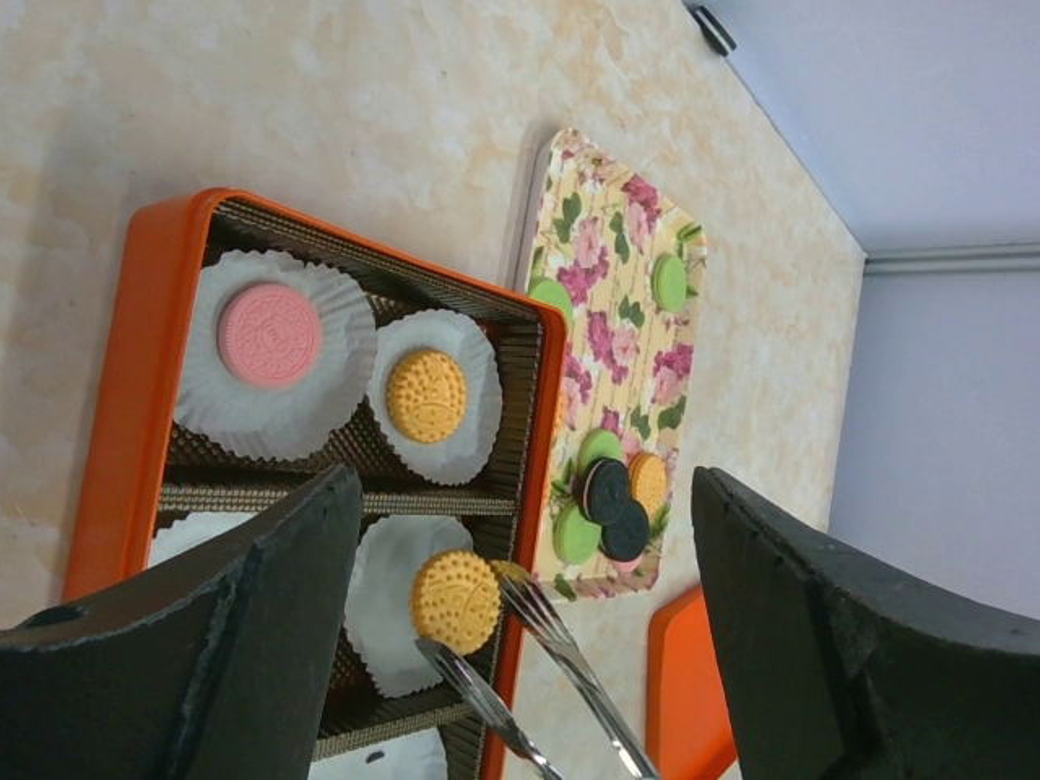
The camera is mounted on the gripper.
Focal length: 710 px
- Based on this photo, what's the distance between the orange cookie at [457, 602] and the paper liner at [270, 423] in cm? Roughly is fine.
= 13
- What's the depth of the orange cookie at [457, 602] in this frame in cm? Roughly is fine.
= 35
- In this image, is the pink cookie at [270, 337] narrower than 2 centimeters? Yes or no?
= No.
